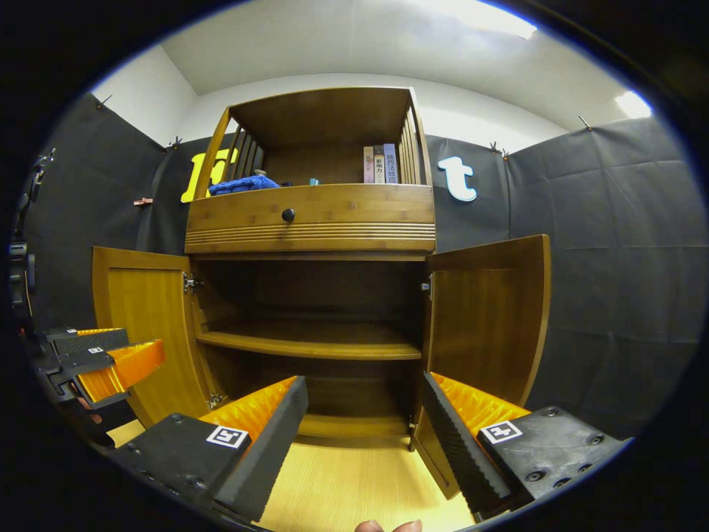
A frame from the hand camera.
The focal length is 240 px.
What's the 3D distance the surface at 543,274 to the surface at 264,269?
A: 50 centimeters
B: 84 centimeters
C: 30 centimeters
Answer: B: 84 centimeters
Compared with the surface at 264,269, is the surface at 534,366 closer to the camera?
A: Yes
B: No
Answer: A: Yes
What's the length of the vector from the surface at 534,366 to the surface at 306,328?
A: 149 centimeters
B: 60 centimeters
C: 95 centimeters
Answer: B: 60 centimeters
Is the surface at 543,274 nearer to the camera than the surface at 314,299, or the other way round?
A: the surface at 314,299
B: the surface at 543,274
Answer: B: the surface at 543,274
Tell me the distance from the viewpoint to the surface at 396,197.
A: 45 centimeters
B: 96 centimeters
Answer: A: 45 centimeters
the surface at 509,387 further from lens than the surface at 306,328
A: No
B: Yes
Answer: A: No
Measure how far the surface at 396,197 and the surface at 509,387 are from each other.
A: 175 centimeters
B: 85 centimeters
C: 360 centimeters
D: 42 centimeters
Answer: D: 42 centimeters
